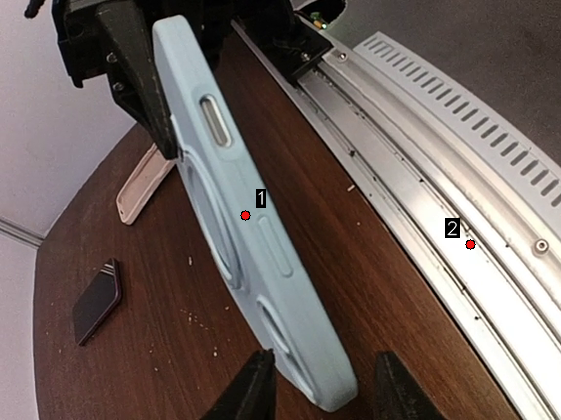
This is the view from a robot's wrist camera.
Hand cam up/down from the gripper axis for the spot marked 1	up
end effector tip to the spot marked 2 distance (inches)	6
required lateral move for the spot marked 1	left
